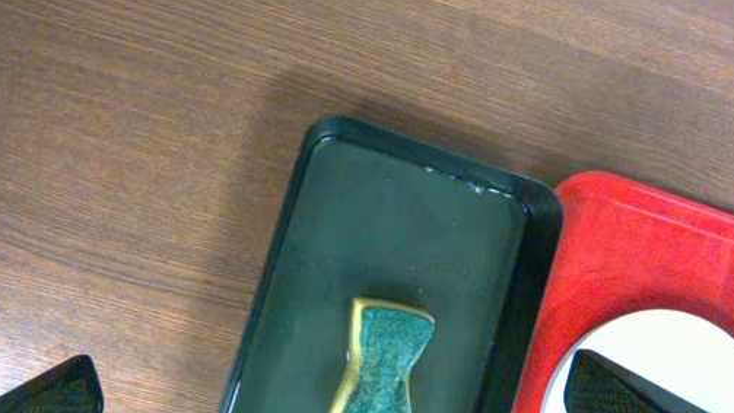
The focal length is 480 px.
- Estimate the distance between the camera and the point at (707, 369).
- 38.6 centimetres
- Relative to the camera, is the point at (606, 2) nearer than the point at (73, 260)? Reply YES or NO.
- NO
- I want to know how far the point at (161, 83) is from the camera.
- 33.3 centimetres
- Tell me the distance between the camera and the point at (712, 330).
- 38.4 centimetres
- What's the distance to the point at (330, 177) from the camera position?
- 34.5 centimetres
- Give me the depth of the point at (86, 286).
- 31.3 centimetres
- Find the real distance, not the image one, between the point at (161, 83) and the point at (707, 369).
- 47.2 centimetres
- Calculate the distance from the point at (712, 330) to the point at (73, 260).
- 48.2 centimetres
